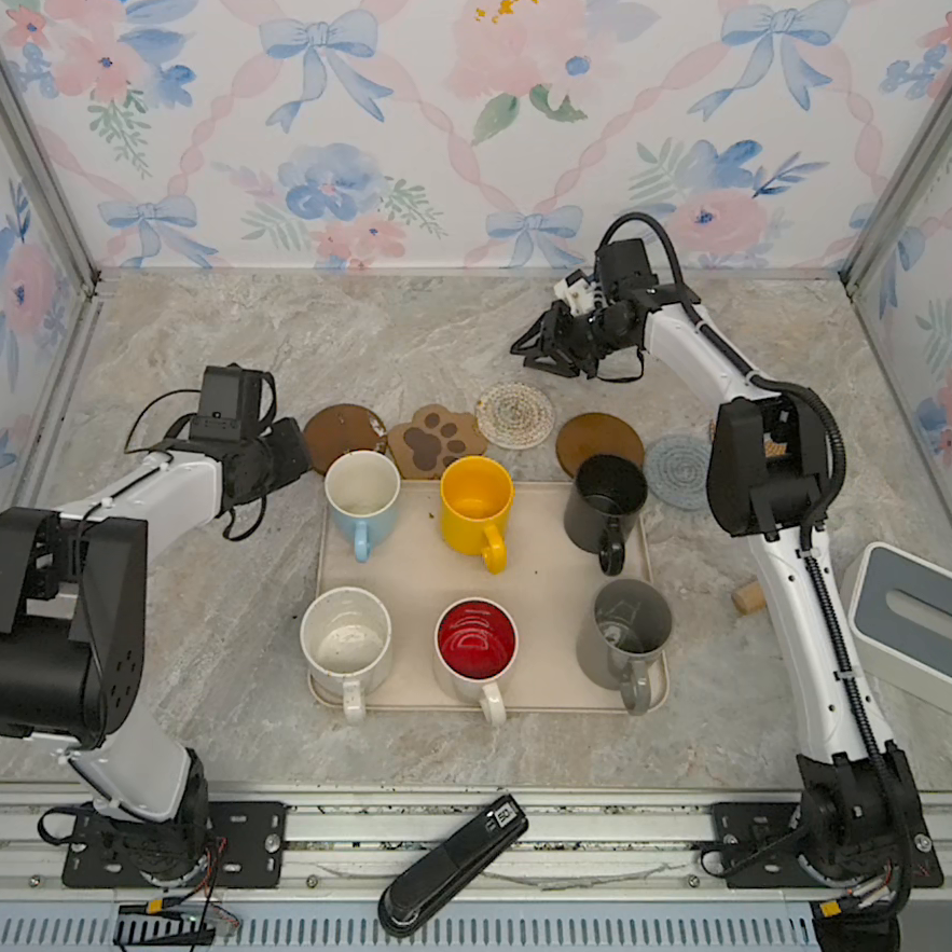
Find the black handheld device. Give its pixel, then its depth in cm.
(501, 821), 73.5 cm
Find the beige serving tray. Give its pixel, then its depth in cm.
(415, 564), 95.3 cm
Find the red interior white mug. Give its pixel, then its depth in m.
(477, 639), 0.864 m
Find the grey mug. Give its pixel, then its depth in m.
(624, 624), 0.874 m
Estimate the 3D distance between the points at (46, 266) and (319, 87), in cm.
48.8
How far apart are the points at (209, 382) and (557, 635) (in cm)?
46.5
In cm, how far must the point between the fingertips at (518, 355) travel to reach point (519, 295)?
12.9
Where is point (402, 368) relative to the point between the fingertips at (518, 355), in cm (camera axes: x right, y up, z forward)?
-16.0, -1.8, 0.4
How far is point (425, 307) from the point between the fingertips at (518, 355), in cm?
16.6
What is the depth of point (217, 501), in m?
0.683
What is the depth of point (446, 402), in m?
1.083
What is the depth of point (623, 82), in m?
1.027
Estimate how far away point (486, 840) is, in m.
0.728
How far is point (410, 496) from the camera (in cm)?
99.8
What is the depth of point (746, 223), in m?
1.206
